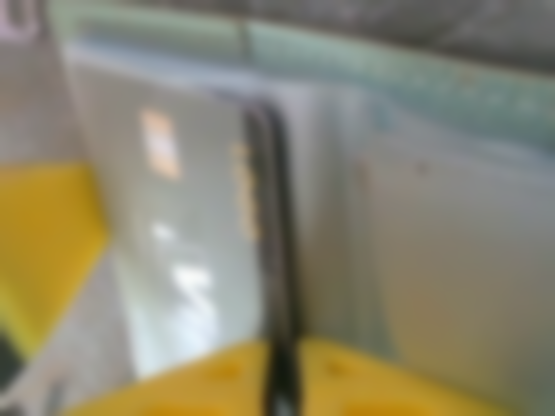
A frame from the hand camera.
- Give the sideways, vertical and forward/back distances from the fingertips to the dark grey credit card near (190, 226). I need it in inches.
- Left by 0.6 inches, up by 0.7 inches and forward by 0.5 inches.
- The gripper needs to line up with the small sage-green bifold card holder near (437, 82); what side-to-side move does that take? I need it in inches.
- Right by 0.7 inches.
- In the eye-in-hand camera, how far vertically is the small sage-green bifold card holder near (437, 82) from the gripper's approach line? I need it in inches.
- Up by 2.0 inches.
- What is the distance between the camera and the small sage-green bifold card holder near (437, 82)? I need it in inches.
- 2.4 inches.
